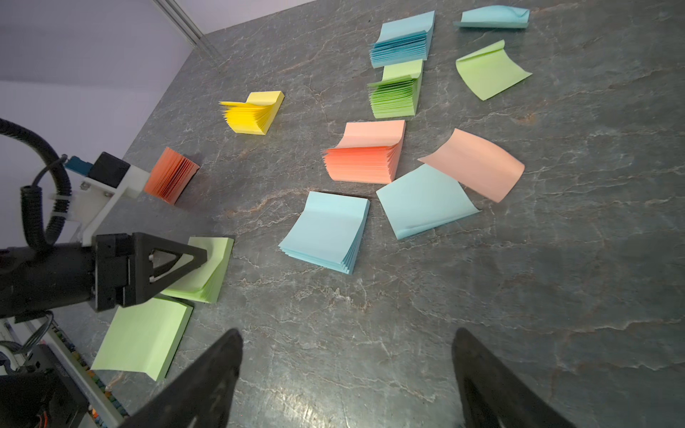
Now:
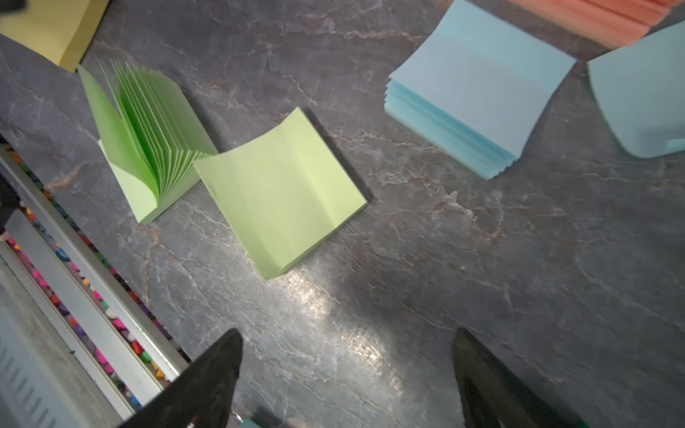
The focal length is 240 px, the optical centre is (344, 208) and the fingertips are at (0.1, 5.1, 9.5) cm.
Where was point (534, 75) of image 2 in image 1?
[352, 213]
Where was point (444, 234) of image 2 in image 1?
[338, 318]
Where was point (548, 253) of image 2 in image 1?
[397, 306]
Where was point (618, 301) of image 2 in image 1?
[444, 321]
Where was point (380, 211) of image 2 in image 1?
[301, 318]
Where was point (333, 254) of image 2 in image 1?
[279, 360]
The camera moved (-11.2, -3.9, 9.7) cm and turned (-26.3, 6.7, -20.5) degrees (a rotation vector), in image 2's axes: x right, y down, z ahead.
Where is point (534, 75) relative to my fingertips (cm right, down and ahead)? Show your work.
In image 1: (352, 213)
Lens distortion: small
Without the rotation = (352, 213) rotated by (26.3, -6.7, 20.5) degrees = (342, 95)
Disparity in x = 342 - 534 = -192 px
Pixels from centre = 342 - 344 = -2 px
Depth = (focal length · move right - pixels from centre · move ahead) / disparity = (240 · (-11.2) - (-2) · 9.7) / (-192) = (-2688 - (-19.4)) / (-192) = -2668.6 / (-192) = 13.9 cm
Right of the camera ≈ 11.1 cm
Down from the camera ≈ -7.2 cm
From the fingertips = (right, down, depth) - fingertips = (11.1, -7.2, 13.9) - (0.1, 5.1, 9.5) = (11.0, -12.3, 4.4) cm
Between the fingers? no
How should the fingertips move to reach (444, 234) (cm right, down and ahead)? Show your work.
In image 1: (338, 318)
Lens distortion: small
Without the rotation = (338, 318) rotated by (26.3, -6.7, 20.5) degrees = (295, 191)
Disparity in x = 295 - 444 = -149 px
Pixels from centre = 295 - 344 = -49 px
Depth = (focal length · move right - pixels from centre · move ahead) / disparity = (240 · (-11.2) - (-49) · 9.7) / (-149) = (-2688 - (-475.3)) / (-149) = -2212.7 / (-149) = 14.9 cm
Right of the camera = (x - centre x) · depth / focal length = (444 - 344) · 14.9 / 240 = 6.2 cm
Down from the camera = (y - centre y) · depth / focal length = (234 - 208) · 14.9 / 240 = 1.6 cm
From the fingertips = (right, down, depth) - fingertips = (6.2, 1.6, 14.9) - (0.1, 5.1, 9.5) = (6.1, -3.5, 5.4) cm
Between the fingers? no
